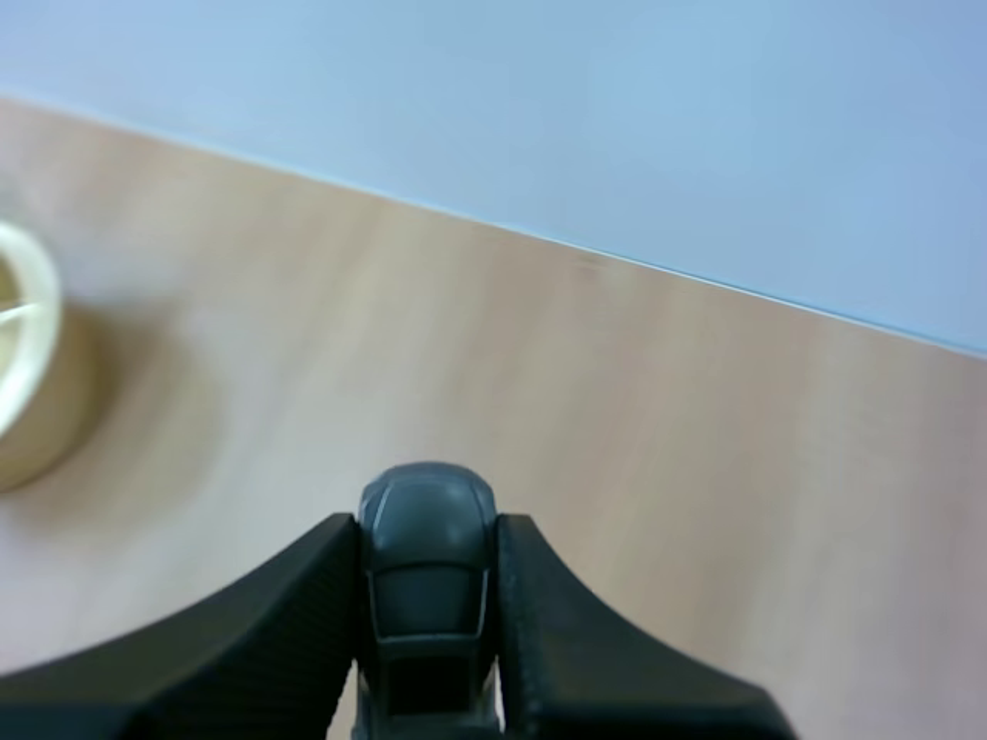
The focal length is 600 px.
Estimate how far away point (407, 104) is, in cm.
31.4
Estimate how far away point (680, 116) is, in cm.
25.7
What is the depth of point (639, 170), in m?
0.288
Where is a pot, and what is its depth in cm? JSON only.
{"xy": [28, 370], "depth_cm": 30.2}
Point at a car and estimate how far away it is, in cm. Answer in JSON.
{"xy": [427, 574], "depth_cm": 10.7}
